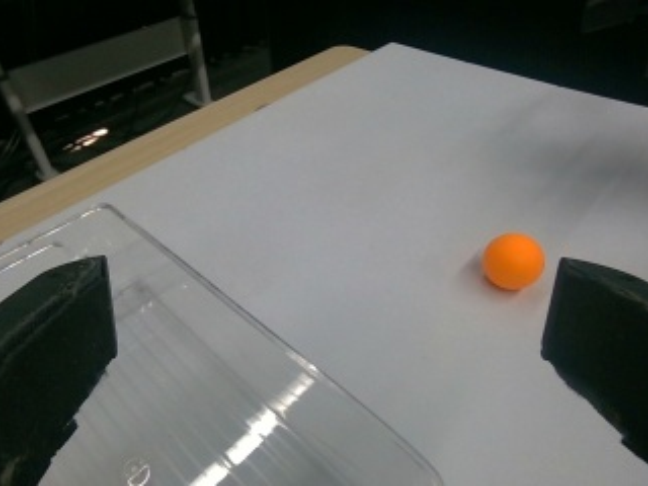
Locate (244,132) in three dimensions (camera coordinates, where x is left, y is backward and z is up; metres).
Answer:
(0.093, -0.503, 0.128)

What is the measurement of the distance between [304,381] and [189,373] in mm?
75

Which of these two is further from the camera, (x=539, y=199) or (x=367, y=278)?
(x=539, y=199)

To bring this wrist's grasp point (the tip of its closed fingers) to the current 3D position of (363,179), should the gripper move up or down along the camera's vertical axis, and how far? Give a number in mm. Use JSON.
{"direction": "up", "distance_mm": 71}

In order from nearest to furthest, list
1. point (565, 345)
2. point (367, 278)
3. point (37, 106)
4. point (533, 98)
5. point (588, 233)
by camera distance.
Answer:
point (565, 345) → point (367, 278) → point (588, 233) → point (533, 98) → point (37, 106)

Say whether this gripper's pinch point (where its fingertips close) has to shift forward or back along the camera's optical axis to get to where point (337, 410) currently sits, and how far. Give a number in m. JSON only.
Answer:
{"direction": "forward", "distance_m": 0.154}

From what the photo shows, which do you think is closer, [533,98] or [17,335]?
[17,335]

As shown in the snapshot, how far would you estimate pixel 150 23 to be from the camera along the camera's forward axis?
5.959 ft

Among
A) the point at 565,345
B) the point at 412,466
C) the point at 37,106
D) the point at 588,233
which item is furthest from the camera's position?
the point at 37,106

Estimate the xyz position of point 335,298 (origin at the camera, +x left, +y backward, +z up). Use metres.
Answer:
(-0.008, -0.331, -0.042)

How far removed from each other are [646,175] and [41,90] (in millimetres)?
1747

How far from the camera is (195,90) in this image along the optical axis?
6.423 ft

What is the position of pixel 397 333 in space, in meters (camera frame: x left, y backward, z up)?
(-0.050, -0.309, -0.062)

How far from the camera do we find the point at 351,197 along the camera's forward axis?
1.372ft

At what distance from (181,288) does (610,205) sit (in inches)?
14.92

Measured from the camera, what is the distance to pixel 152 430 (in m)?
0.253

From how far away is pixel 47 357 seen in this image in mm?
62

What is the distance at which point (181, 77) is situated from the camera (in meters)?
2.230

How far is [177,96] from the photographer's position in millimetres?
2084

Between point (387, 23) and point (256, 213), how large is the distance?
2.752 ft

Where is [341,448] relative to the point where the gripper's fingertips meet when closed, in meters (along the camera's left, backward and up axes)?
(-0.009, -0.138, -0.110)

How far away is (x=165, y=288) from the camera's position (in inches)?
13.11

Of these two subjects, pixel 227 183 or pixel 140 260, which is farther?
pixel 227 183

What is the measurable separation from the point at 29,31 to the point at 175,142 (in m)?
1.476

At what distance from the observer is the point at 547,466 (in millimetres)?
249

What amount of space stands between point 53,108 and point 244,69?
98.5cm

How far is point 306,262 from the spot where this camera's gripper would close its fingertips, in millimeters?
243
